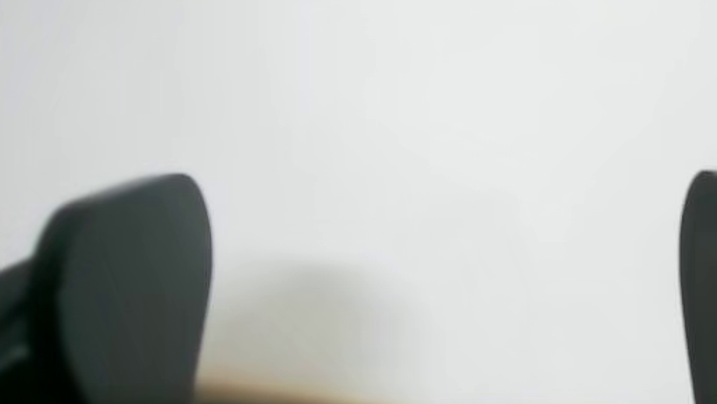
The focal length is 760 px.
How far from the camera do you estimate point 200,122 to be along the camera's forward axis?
205mm

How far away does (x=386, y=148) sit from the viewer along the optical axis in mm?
190

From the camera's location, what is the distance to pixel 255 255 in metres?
0.193

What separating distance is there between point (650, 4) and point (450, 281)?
8.3 centimetres

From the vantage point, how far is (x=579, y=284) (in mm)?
169

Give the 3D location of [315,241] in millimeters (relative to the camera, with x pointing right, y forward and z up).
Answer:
(-10, 190, -10)

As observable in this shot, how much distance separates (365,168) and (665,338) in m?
0.082

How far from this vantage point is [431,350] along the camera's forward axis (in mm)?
176

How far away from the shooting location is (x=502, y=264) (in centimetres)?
17.5

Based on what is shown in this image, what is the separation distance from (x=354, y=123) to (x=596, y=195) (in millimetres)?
62

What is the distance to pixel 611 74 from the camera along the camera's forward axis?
7.04 inches

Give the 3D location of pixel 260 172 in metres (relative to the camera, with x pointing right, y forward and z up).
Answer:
(-0.024, 0.198, 0.007)

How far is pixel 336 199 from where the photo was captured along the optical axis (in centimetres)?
19.1

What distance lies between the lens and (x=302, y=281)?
18.8 centimetres

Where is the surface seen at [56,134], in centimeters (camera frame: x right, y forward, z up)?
(-7.8, 21.6, 1.7)

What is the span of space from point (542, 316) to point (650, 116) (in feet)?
0.176
